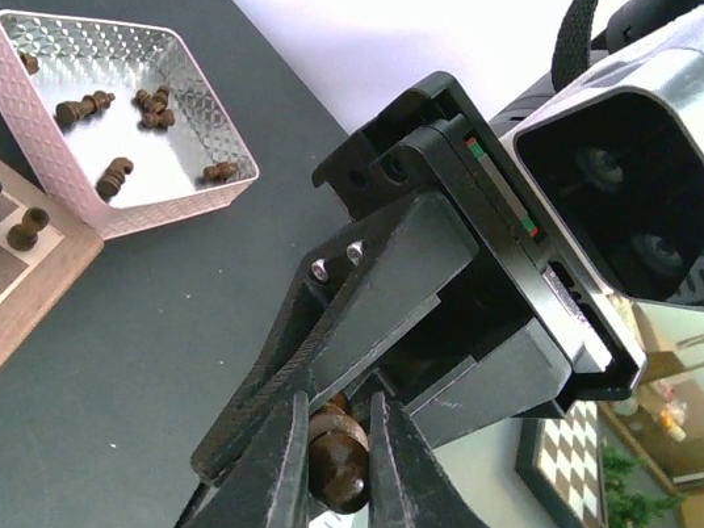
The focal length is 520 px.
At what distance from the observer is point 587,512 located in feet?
2.207

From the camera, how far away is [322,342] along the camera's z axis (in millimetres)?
109

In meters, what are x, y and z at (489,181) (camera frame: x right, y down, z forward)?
(0.033, -0.020, 0.126)

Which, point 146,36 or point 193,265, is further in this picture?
point 146,36

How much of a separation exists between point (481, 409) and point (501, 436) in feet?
1.944

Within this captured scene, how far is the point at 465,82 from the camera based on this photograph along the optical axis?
70.3cm

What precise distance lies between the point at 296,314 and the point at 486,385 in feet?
0.178

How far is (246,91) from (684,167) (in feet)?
1.967

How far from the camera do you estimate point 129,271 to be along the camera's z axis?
0.391 m

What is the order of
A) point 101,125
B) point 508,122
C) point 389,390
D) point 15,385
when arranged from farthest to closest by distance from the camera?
point 101,125 → point 15,385 → point 508,122 → point 389,390

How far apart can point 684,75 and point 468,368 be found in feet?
0.240

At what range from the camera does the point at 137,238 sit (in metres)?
0.410

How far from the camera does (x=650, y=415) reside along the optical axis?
10.036 feet

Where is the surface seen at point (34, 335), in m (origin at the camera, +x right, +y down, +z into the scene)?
(-0.203, 0.046, 0.322)

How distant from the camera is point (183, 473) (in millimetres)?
354

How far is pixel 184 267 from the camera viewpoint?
17.00 inches

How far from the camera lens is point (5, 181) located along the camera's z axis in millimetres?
325

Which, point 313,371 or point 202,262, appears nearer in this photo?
point 313,371

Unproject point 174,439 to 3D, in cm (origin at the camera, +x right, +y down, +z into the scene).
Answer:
(-12.5, 12.3, 36.0)

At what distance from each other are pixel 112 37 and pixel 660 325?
3007mm

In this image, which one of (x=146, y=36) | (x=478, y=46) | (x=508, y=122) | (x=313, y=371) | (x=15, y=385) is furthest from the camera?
(x=478, y=46)

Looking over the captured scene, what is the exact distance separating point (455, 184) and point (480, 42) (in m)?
0.631

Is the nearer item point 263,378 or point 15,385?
point 263,378
